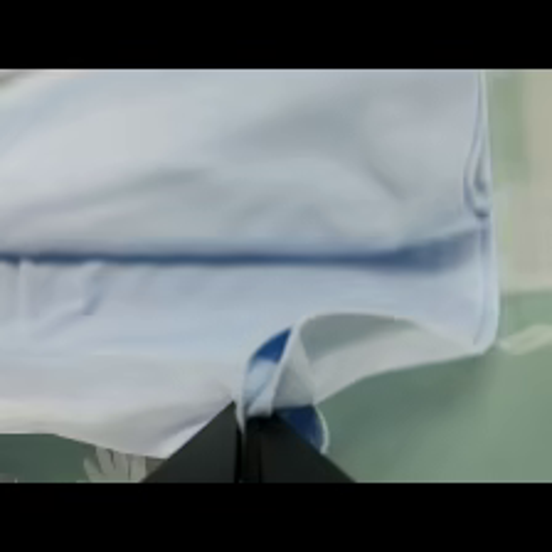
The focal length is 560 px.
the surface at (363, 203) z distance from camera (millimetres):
266
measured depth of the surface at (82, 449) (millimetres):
416
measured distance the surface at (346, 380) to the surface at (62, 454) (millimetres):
247
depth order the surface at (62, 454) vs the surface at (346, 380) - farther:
surface at (62, 454)
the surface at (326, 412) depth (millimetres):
299
